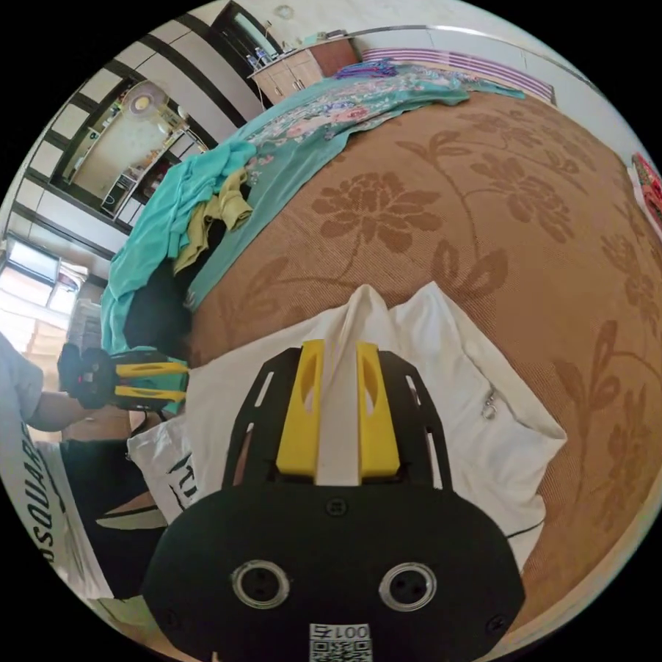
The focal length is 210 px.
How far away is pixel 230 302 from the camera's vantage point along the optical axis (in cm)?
34.3

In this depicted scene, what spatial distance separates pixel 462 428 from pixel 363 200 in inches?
13.63

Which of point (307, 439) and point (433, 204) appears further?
point (433, 204)

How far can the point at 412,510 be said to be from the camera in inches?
1.52

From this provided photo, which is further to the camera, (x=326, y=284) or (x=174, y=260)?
(x=174, y=260)

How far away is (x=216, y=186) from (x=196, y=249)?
0.621 feet

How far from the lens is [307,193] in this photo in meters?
0.354

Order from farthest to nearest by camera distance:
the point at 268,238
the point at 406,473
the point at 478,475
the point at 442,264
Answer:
the point at 268,238 → the point at 442,264 → the point at 478,475 → the point at 406,473

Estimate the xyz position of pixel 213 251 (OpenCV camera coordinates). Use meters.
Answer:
(-0.272, -0.190, 0.422)

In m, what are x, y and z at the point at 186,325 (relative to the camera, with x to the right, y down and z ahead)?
(-0.291, -0.016, 0.357)

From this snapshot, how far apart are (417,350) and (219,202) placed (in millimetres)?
528

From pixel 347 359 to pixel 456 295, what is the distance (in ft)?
0.486

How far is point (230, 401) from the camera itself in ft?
0.899

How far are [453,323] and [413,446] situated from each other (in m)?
0.172

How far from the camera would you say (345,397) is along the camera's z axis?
221 millimetres

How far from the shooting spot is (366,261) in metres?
0.267

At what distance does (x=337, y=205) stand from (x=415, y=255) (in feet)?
0.548

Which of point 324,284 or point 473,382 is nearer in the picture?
point 473,382

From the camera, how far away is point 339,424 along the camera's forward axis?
214 mm

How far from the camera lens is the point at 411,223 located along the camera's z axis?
0.258 metres

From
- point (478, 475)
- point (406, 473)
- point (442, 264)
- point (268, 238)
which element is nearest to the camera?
point (406, 473)

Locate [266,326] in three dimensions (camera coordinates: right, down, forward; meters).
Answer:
(-0.097, -0.008, 0.299)

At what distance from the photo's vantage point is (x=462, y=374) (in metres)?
0.183
